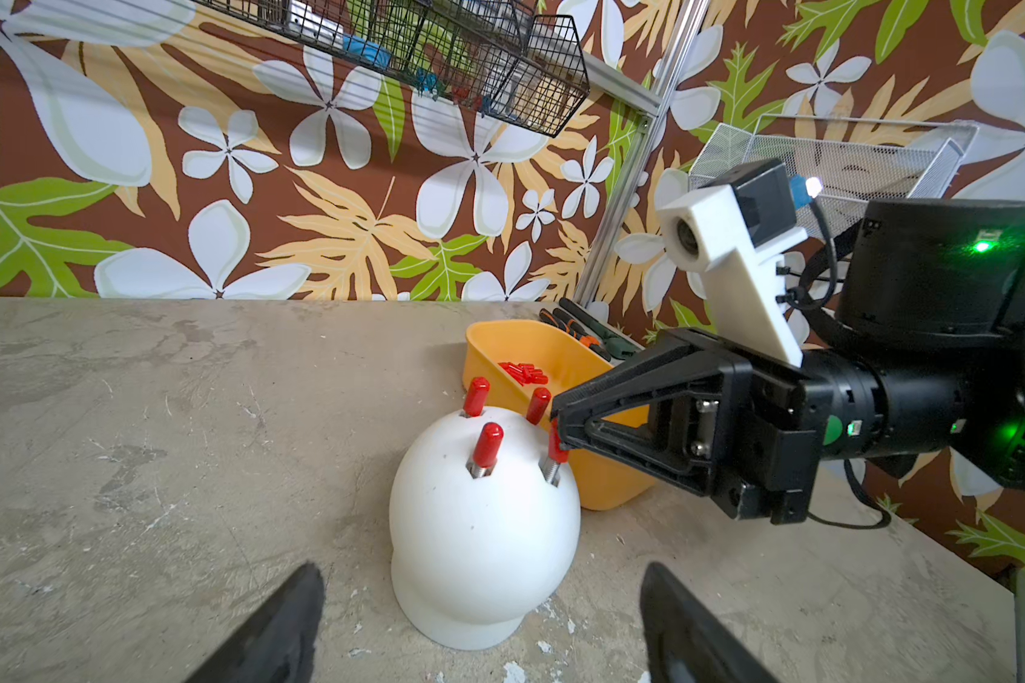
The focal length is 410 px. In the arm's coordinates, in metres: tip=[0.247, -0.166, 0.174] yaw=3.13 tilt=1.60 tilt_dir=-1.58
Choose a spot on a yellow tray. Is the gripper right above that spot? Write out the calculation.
Yellow tray: at (520, 341)
Going straight down, the gripper lands: below the picture
Gap right in the picture ≈ 0.076 m
Gap up in the picture ≈ 0.423 m
Picture right, in the arm's axes = (cos(yaw), sin(yaw)) = (cos(3.13), sin(3.13)) = (-1.000, 0.012)
Picture up, in the arm's axes = (-sin(yaw), cos(yaw)) = (-0.012, -1.000)
Move = gap right × picture right + gap up × picture up = 0.076 × (-1.000, 0.012) + 0.423 × (-0.012, -1.000) = (-0.081, -0.422) m
Target = tip + move = (0.247, -0.166) + (-0.081, -0.422) = (0.166, -0.588) m
Distance to move = √((-0.081)² + (-0.422)²) = 0.430 m
Lined up (within 0.02 m)? 0.430 ≥ 0.02, so no
